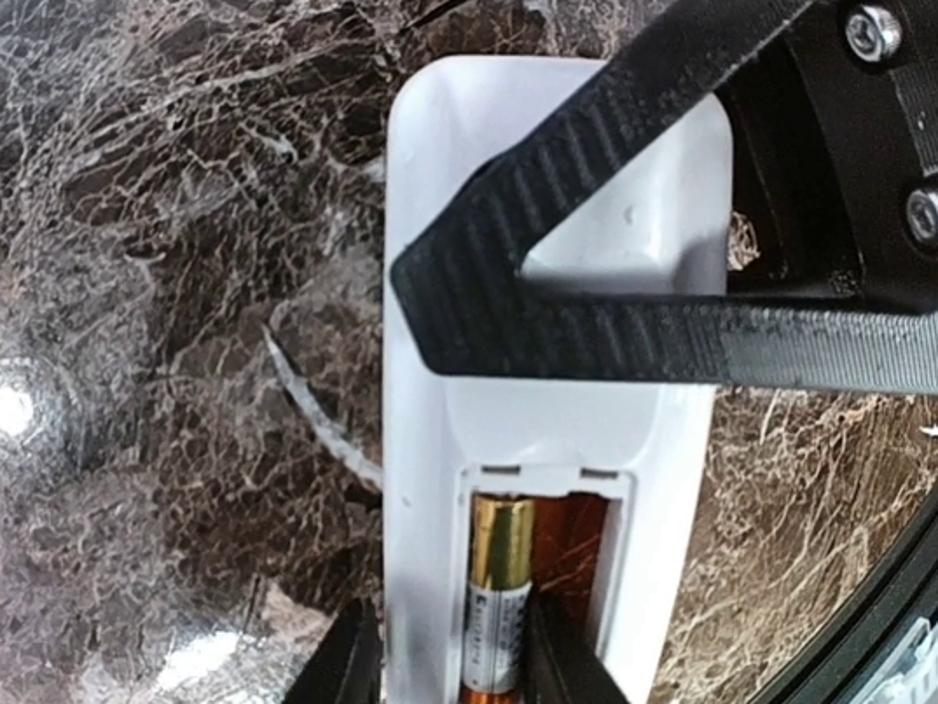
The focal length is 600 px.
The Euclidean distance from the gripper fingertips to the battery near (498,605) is 1.6 centimetres.
